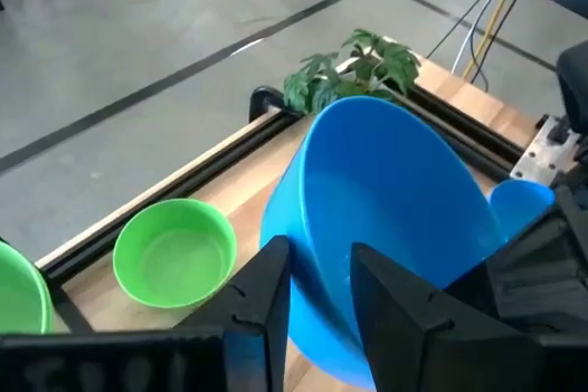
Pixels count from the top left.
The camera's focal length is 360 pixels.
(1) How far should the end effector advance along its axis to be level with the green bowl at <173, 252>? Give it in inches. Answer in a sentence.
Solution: Along the gripper's pointing direction, the green bowl at <173, 252> lies ahead of the fingertips by 10.1 inches.
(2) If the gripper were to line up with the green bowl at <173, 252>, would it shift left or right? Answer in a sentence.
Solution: To grasp the green bowl at <173, 252>, the jaws have to slide left.
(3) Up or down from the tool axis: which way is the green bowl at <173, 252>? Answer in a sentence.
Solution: In gripper coordinates, pointing straight at the green bowl at <173, 252> requires the gripper to move down.
